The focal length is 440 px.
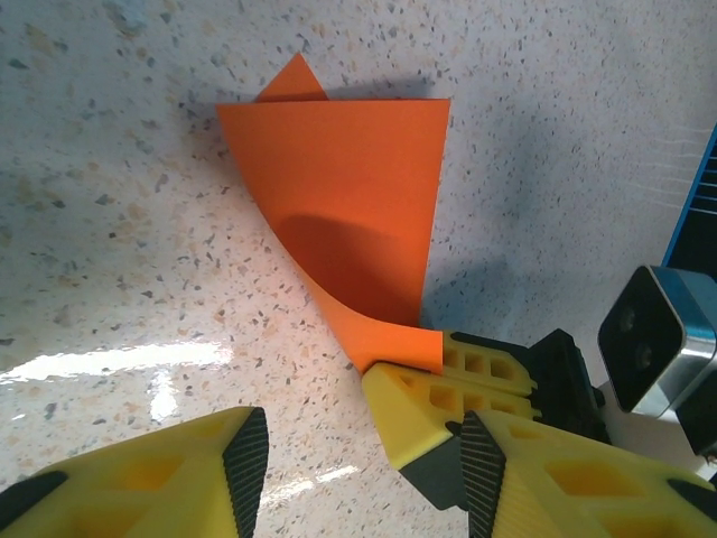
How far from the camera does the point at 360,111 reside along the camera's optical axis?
139mm

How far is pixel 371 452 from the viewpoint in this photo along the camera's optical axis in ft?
0.70

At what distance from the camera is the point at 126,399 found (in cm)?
11.9

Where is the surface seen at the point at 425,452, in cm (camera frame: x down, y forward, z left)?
(6.8, 16.0, -2.4)

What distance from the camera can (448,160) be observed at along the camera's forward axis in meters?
0.19

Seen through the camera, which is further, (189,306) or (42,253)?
(189,306)

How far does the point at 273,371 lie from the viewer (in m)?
0.15

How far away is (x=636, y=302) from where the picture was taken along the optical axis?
155 mm

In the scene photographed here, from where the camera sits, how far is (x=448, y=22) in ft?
0.53

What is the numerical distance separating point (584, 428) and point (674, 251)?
1.840 ft

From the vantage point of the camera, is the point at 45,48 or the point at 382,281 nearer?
the point at 45,48

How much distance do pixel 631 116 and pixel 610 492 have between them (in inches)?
13.40

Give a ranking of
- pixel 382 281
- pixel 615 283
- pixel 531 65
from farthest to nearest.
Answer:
pixel 615 283 → pixel 531 65 → pixel 382 281

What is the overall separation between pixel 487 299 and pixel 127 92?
0.21 meters

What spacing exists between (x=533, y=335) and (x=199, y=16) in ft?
0.97

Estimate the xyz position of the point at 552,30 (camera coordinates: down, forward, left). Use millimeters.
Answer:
(-116, 212, -95)

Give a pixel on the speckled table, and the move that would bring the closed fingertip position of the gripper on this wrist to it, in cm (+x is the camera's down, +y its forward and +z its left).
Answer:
(112, 168), offset (-5.7, 0.7, 5.8)

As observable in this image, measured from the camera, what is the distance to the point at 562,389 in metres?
0.18
